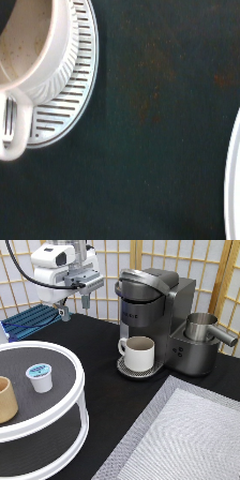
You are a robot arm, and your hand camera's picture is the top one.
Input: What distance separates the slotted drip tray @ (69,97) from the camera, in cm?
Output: 29.8
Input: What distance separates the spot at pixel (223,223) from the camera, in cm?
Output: 31.6
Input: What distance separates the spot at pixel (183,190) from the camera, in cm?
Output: 31.8
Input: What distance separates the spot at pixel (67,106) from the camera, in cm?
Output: 29.8
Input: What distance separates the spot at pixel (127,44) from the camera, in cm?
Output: 32.4
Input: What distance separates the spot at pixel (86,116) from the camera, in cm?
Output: 32.0
